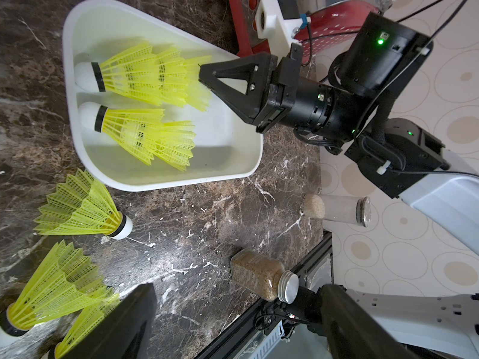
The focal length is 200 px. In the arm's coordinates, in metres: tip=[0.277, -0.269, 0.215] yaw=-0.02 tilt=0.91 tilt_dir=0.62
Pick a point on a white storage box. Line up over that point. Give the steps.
White storage box: at (105, 26)
Going straight down, the gripper lands at: (121, 231)
Gap right in the picture ≈ -0.022 m
Gap up in the picture ≈ 0.188 m
Picture right, in the arm's axes = (cos(yaw), sin(yaw)) = (cos(-0.02), sin(-0.02)) = (1.000, -0.020)
Picture up, in the arm's axes = (-sin(yaw), cos(yaw)) = (0.020, 1.000)
Move = gap right * picture right + gap up * picture up = -0.022 * (1.000, -0.020) + 0.188 * (0.020, 1.000) = (-0.018, 0.188) m
Target = tip + move = (0.277, -0.269) + (-0.018, 0.188) = (0.259, -0.081) m
Distance to move = sqrt((-0.018)^2 + 0.188^2) = 0.189 m
Already lined up (within 0.02 m)? 0.189 >= 0.02, so no
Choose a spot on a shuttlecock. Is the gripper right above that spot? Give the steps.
Shuttlecock: at (65, 286)
Going straight down, the gripper lands at: (121, 231)
Gap right in the picture ≈ -0.048 m
Gap up in the picture ≈ -0.030 m
Picture right, in the arm's axes = (cos(yaw), sin(yaw)) = (cos(-0.02), sin(-0.02)) = (1.000, -0.020)
Picture up, in the arm's axes = (-sin(yaw), cos(yaw)) = (0.020, 1.000)
Move = gap right * picture right + gap up * picture up = -0.048 * (1.000, -0.020) + (-0.030) * (0.020, 1.000) = (-0.049, -0.029) m
Target = tip + move = (0.277, -0.269) + (-0.049, -0.029) = (0.228, -0.298) m
Distance to move = sqrt((-0.049)^2 + (-0.029)^2) = 0.057 m
Lined up (within 0.02 m)? 0.057 >= 0.02, so no
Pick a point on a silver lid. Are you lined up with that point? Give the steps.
Silver lid: at (289, 278)
Going straight down, the gripper lands at: (121, 231)
Gap right in the picture ≈ 0.207 m
Gap up in the picture ≈ -0.088 m
Picture right, in the arm's axes = (cos(yaw), sin(yaw)) = (cos(-0.02), sin(-0.02)) = (1.000, -0.020)
Picture up, in the arm's axes = (-sin(yaw), cos(yaw)) = (0.020, 1.000)
Move = gap right * picture right + gap up * picture up = 0.207 * (1.000, -0.020) + (-0.088) * (0.020, 1.000) = (0.205, -0.092) m
Target = tip + move = (0.277, -0.269) + (0.205, -0.092) = (0.482, -0.361) m
Distance to move = sqrt(0.205^2 + (-0.092)^2) = 0.225 m
Lined up (within 0.02 m)? 0.225 >= 0.02, so no
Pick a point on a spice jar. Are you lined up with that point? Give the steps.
Spice jar: at (259, 273)
Going straight down, the gripper lands at: (121, 231)
Gap right in the picture ≈ 0.189 m
Gap up in the picture ≈ -0.087 m
Picture right, in the arm's axes = (cos(yaw), sin(yaw)) = (cos(-0.02), sin(-0.02)) = (1.000, -0.020)
Picture up, in the arm's axes = (-sin(yaw), cos(yaw)) = (0.020, 1.000)
Move = gap right * picture right + gap up * picture up = 0.189 * (1.000, -0.020) + (-0.087) * (0.020, 1.000) = (0.187, -0.091) m
Target = tip + move = (0.277, -0.269) + (0.187, -0.091) = (0.464, -0.360) m
Distance to move = sqrt(0.187^2 + (-0.091)^2) = 0.208 m
Lined up (within 0.02 m)? 0.208 >= 0.02, so no
